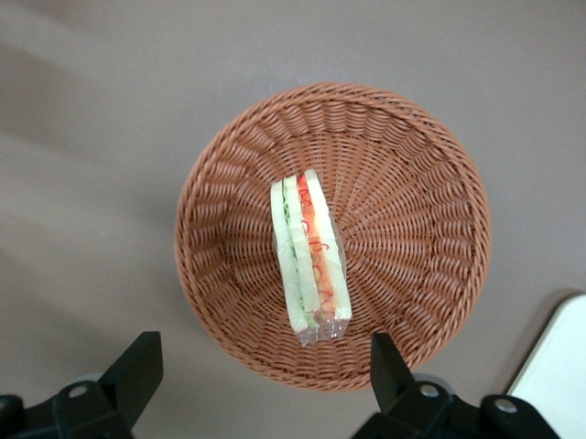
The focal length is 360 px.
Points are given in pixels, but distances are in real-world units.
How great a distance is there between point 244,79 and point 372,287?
0.253 meters

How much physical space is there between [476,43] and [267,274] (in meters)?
0.315

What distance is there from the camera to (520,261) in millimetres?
385

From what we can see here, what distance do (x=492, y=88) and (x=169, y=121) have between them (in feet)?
1.087

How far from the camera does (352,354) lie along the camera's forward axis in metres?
0.371

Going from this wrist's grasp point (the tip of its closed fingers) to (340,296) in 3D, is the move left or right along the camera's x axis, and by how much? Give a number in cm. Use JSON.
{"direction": "right", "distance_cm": 4.6}

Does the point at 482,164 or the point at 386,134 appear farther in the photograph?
the point at 482,164

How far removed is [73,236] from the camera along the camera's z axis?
387 mm

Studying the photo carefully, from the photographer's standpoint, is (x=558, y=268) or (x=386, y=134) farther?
(x=558, y=268)

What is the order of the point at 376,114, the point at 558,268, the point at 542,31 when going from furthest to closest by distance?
the point at 558,268
the point at 542,31
the point at 376,114

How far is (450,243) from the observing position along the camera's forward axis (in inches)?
13.84

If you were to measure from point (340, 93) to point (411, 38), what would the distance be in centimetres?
11.2

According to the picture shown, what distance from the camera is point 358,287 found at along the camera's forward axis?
0.375 meters

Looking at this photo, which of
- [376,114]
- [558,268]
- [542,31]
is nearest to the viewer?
[376,114]

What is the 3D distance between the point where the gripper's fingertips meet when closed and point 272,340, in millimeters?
219

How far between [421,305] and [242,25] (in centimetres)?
33.8

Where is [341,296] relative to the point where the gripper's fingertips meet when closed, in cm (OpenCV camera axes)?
(4.7, 0.3, 10.6)

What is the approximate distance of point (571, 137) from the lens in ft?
1.194

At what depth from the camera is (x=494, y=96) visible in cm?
35.9

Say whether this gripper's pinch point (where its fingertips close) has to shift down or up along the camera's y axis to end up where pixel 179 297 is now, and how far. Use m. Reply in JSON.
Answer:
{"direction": "down", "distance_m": 0.030}

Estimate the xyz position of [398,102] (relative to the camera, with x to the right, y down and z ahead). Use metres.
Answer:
(0.090, -0.106, 0.308)

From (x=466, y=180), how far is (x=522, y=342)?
0.219 metres

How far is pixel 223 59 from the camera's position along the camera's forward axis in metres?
0.357

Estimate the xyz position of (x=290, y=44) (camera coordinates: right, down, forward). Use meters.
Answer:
(-0.005, -0.181, 0.354)

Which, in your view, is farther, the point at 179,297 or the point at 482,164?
the point at 179,297

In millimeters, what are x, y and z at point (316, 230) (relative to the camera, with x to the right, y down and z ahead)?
(17, 6, 298)

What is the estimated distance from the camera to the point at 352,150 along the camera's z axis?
1.169ft
